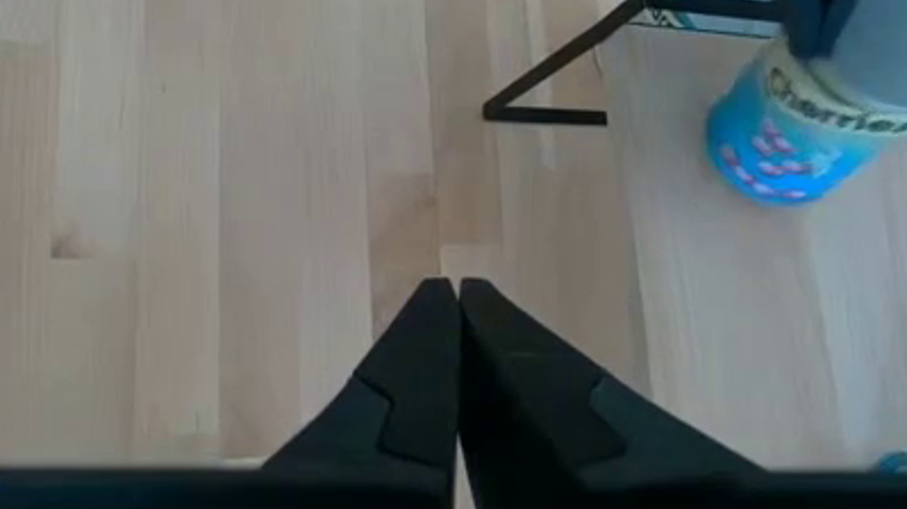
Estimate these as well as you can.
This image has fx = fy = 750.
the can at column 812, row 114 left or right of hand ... right
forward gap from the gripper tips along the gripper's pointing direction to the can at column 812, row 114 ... 203 millimeters
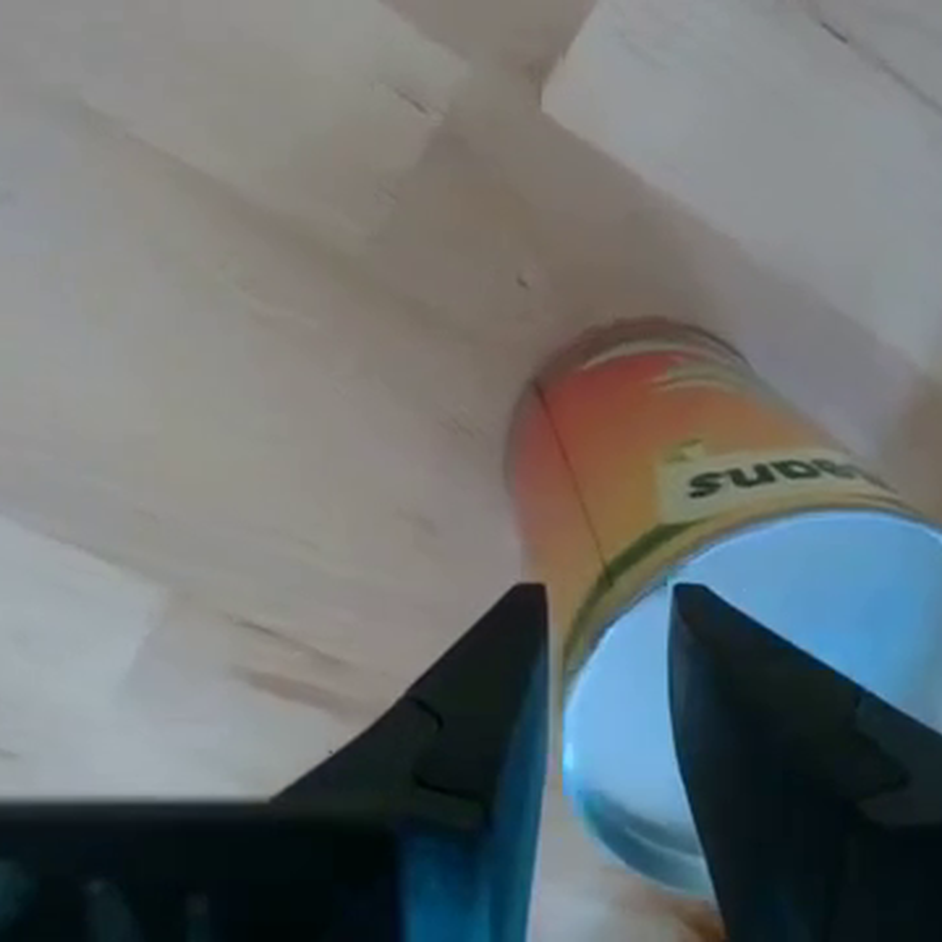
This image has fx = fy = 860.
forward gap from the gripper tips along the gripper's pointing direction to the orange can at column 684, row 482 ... 19 millimeters
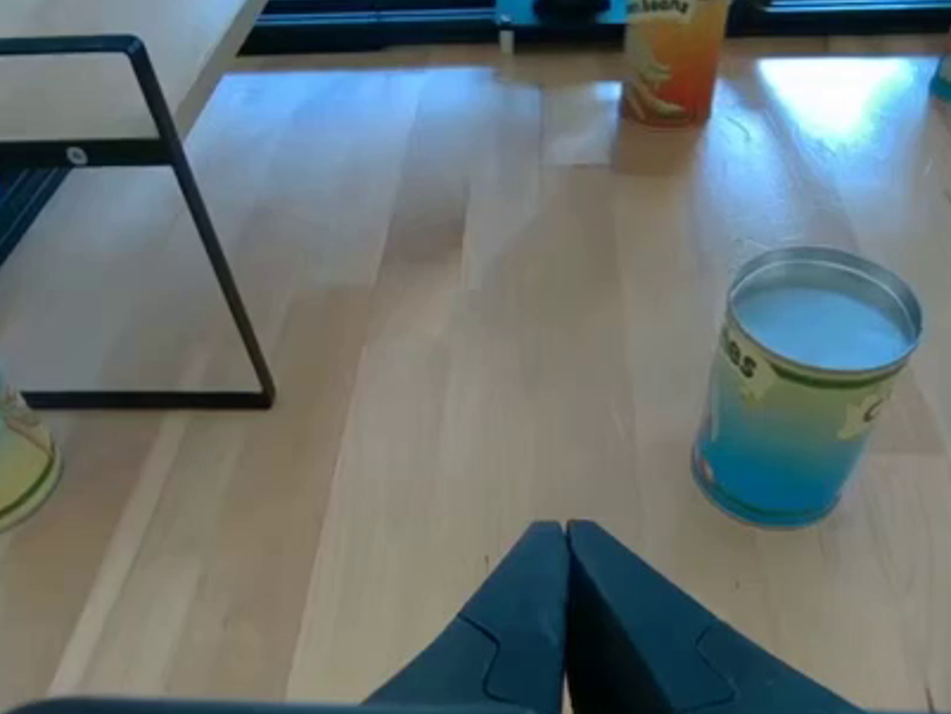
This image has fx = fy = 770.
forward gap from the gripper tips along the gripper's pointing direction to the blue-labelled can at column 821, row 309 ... 183 millimeters
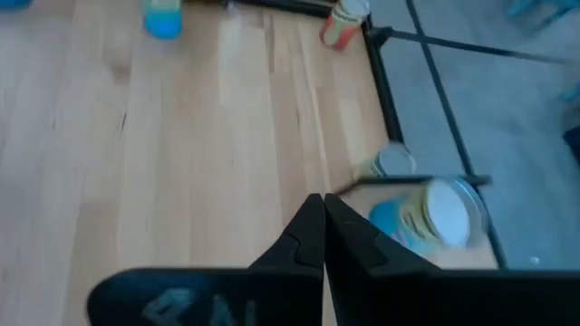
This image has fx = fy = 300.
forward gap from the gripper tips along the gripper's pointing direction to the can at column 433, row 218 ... 129 millimeters
